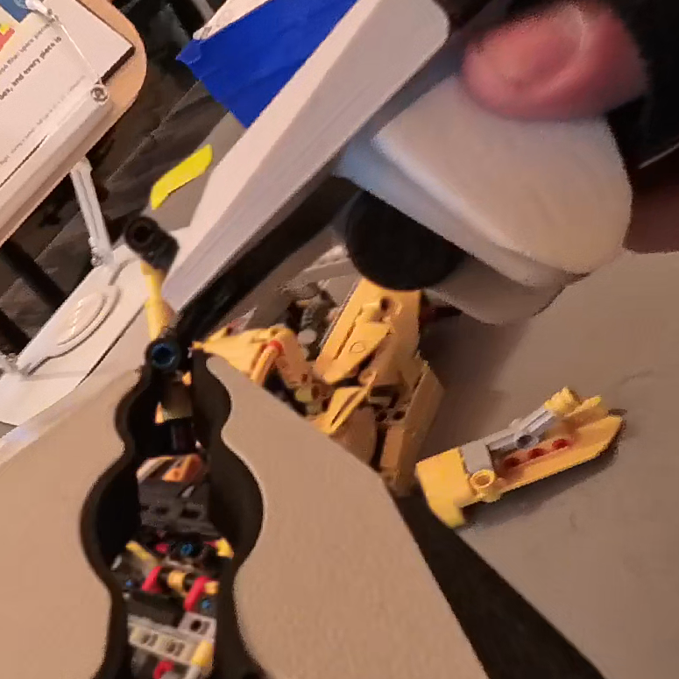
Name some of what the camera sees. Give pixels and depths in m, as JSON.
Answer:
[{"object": "stand", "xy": [87, 208], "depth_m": 0.587}, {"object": "small yellow sub-assembly", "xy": [517, 456], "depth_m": 0.248}]

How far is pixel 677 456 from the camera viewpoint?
0.754ft

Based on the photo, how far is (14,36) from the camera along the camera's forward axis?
0.501 meters

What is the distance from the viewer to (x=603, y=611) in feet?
0.667

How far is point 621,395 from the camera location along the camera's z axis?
0.846ft

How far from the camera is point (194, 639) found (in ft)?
0.743
